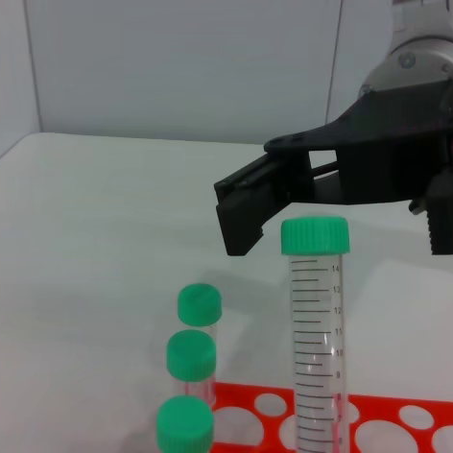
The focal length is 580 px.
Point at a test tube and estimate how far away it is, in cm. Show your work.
Position in the image: (190, 349)
Endpoints: (167, 368), (215, 368)
Apparent span = 215 - 167 = 48 px
Actual span ≈ 1.9 cm
Depth = focal length * actual span / apparent span = 580 * 1.9 / 48 = 23.0 cm
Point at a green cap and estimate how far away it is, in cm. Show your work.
Position in the image: (183, 423)
Endpoints: (156, 424), (212, 424)
Apparent span = 212 - 156 = 56 px
Actual span ≈ 1.9 cm
Depth = focal length * actual span / apparent span = 580 * 1.9 / 56 = 19.7 cm
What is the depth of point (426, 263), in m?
0.516
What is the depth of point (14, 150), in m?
0.727
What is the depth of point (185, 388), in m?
0.241
